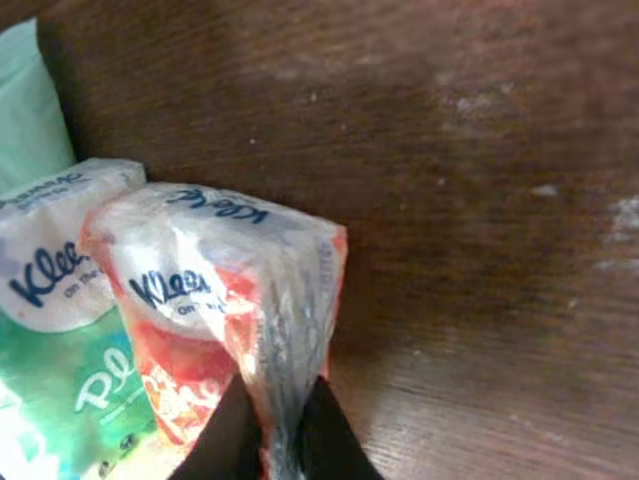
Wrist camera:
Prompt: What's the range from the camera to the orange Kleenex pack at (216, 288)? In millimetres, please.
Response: 64 mm

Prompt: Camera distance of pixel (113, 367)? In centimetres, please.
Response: 9.1 cm

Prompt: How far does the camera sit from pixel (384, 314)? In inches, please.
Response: 3.2 in

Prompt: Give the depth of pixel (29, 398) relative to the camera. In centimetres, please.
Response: 7.9 cm

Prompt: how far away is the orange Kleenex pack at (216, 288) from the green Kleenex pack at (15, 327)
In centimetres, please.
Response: 4.3 cm

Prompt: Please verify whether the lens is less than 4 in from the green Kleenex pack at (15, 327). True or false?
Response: true

